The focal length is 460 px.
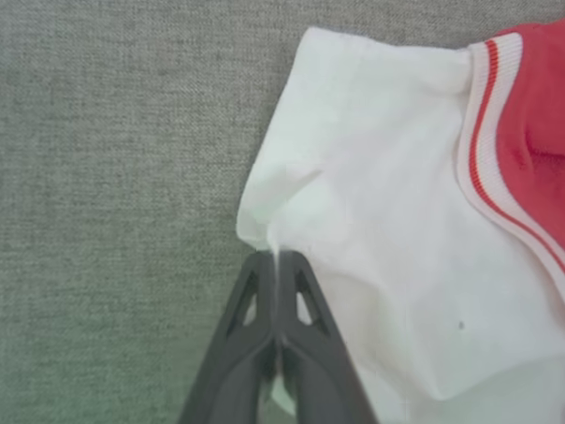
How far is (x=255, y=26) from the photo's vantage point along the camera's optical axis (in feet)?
0.438

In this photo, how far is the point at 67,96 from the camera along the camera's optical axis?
4.74 inches

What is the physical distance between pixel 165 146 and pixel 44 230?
37mm

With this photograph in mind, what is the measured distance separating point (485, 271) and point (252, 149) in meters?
0.076

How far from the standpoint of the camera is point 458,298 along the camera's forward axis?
0.426 ft

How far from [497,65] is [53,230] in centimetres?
13.2

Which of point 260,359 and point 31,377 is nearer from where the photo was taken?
point 260,359

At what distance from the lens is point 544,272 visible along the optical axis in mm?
135

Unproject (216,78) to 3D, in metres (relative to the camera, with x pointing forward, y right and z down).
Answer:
(0.129, -0.019, -0.038)

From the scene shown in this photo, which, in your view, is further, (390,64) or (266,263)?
(390,64)

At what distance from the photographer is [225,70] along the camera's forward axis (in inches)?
5.13

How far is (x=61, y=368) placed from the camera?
0.116 metres

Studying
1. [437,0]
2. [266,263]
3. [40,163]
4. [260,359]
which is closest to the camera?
[260,359]

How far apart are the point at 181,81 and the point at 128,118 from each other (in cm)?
1.8

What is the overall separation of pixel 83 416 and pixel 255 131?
86 millimetres

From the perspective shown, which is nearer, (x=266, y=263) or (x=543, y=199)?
(x=266, y=263)

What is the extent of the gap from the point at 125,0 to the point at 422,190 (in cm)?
10.1

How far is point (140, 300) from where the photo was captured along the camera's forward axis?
12.0 cm

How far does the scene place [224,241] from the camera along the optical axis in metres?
0.125

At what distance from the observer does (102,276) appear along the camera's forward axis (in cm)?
11.9

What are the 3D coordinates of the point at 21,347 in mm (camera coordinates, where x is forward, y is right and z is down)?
(114, -64, 33)

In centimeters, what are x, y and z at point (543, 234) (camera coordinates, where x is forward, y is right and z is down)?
(13.6, 7.7, 0.7)

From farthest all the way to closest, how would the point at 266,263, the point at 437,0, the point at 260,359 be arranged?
the point at 437,0 > the point at 266,263 > the point at 260,359
